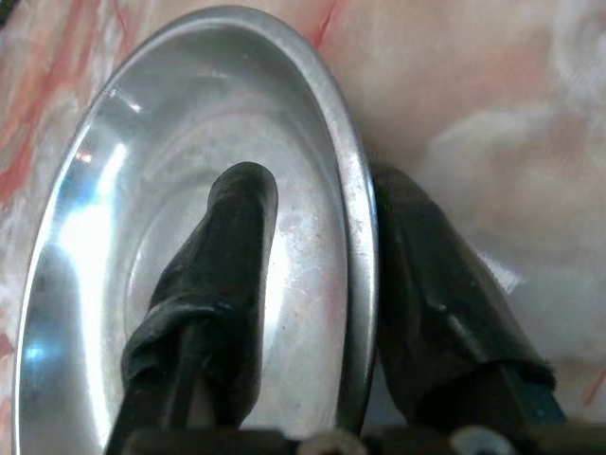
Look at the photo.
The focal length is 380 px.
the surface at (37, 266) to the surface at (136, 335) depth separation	0.122 m
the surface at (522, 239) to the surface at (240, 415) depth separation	0.025 m
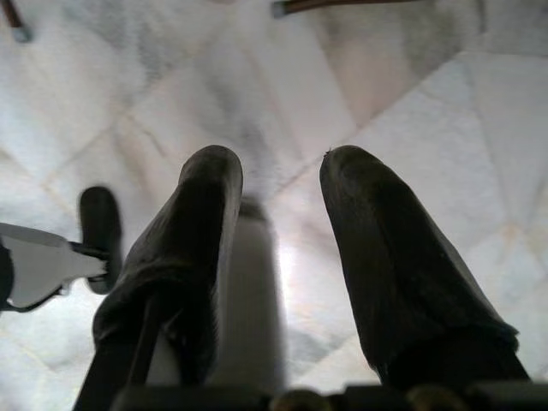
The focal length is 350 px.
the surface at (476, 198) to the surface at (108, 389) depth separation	0.602 m
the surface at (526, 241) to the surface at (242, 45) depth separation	0.094 m
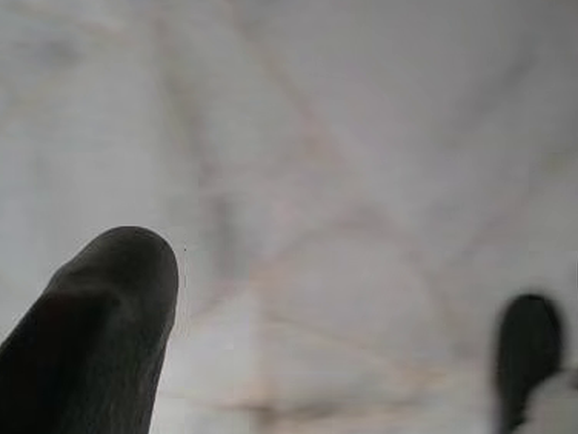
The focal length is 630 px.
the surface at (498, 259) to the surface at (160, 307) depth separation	0.504 m
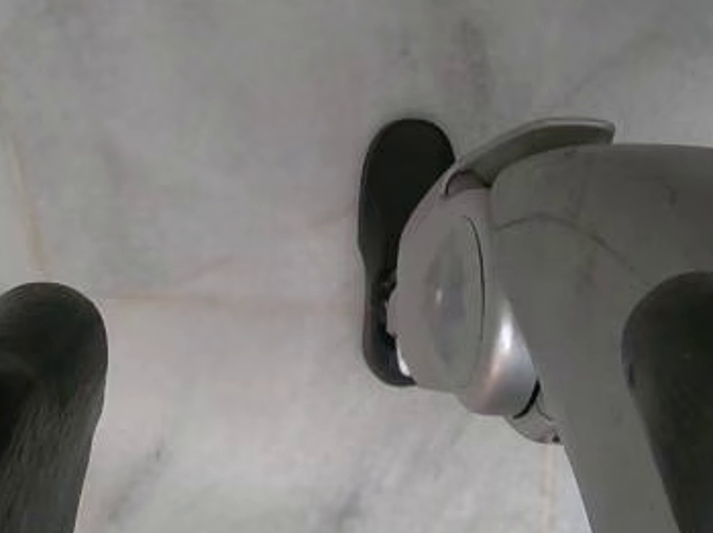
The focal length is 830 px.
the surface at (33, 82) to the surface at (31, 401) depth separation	0.496 m
